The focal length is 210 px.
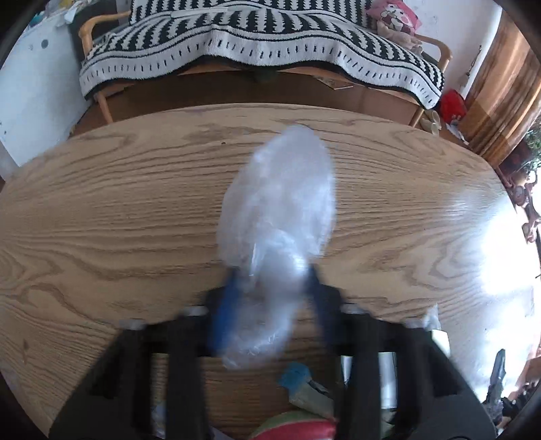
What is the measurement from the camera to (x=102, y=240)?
123mm

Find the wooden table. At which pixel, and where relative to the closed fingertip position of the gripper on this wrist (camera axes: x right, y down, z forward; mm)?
(102, 202), offset (-147, -49, 6)

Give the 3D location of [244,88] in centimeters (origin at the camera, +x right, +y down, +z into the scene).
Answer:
(-15.5, -75.5, 102.9)

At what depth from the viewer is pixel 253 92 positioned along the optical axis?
101.3cm

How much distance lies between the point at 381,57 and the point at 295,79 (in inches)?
29.07

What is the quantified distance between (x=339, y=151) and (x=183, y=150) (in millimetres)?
146

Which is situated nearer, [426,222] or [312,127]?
[426,222]

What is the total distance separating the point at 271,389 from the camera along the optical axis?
0.09 meters

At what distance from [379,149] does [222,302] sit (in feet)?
0.70

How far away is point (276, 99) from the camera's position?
990 mm

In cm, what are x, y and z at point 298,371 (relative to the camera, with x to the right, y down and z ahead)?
(1.6, 8.8, 9.6)

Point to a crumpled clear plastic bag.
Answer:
(281, 199)

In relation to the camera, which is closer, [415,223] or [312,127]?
[415,223]

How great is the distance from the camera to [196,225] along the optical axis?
0.452ft

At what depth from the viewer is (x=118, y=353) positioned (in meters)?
0.05

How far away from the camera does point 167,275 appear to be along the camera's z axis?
0.12 metres

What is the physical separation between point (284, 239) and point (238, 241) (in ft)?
0.08

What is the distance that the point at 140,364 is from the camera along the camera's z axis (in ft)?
0.15

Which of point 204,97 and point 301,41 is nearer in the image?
point 301,41
